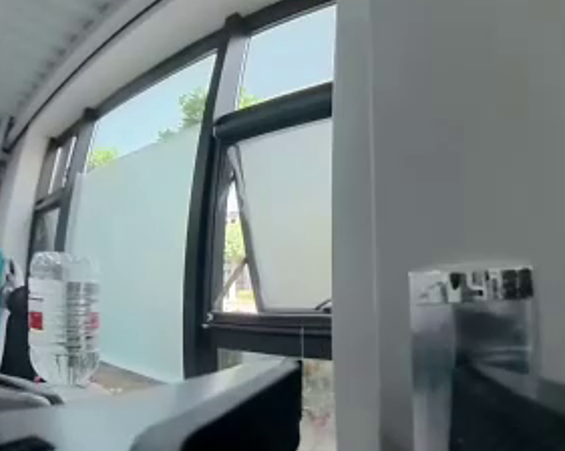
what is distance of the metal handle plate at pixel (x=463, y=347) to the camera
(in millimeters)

About 105 mm.

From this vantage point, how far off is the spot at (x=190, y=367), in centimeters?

118.0 cm from the camera.

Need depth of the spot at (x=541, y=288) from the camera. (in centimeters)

Its depth is about 8.9 cm.

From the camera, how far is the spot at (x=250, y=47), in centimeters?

I'd estimate 153.8 cm.

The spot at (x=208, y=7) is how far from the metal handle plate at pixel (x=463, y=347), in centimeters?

~187.2 cm

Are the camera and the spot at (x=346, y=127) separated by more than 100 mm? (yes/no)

Yes.

